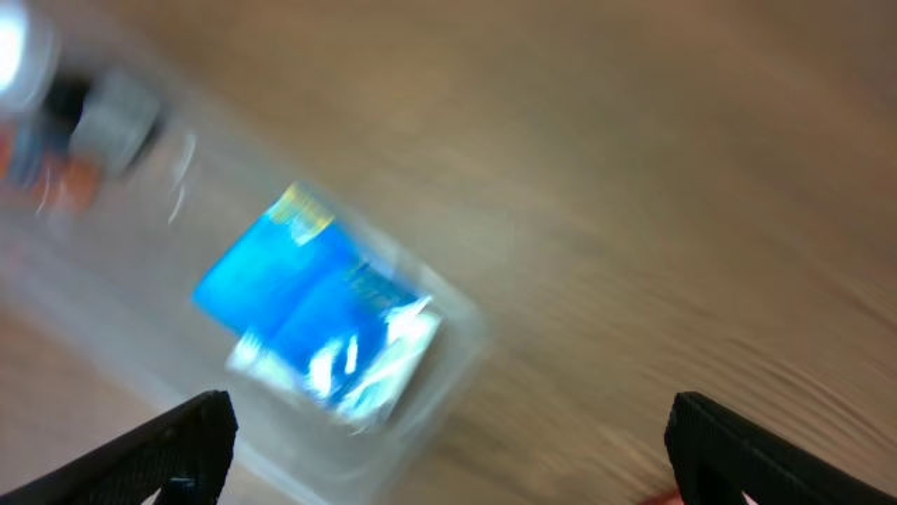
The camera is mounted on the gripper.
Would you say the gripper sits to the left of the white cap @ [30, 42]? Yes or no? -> No
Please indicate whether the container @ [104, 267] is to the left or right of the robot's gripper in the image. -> left
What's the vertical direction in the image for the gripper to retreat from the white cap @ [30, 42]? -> down
